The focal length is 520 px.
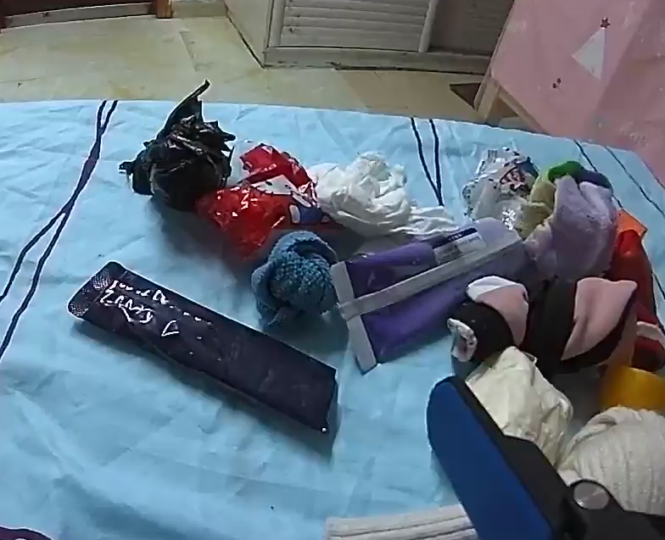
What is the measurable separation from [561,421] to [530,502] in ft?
0.39

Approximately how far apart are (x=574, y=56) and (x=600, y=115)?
7.96 inches

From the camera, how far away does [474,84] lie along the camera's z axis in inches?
89.98

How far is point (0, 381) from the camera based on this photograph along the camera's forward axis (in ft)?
0.53

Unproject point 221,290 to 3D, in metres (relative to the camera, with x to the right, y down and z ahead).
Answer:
(-0.047, 0.009, 0.221)

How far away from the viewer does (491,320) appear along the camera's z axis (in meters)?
0.20

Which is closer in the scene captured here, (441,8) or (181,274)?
(181,274)

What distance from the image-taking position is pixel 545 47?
1.49m

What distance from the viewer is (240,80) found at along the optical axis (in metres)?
1.86

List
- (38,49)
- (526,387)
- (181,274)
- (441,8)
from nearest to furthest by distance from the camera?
(526,387) < (181,274) < (38,49) < (441,8)

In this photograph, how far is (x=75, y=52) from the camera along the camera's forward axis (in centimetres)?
181.5

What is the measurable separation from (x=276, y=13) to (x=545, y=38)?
1002mm

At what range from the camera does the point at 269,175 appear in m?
0.24

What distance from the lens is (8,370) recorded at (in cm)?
16.6

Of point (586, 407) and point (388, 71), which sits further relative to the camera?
point (388, 71)

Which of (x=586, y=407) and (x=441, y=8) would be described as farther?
(x=441, y=8)

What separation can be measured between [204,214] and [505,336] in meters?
0.14

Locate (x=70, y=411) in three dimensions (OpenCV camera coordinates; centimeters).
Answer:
(-9.1, 5.2, 16.4)

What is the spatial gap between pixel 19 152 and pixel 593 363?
31.2 centimetres

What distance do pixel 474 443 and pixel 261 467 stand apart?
9.8 centimetres

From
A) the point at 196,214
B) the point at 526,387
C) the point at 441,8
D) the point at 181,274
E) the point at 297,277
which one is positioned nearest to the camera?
the point at 526,387

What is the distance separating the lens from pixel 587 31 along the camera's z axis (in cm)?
134.4

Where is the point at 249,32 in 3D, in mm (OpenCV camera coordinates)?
(-313, -997, 2014)
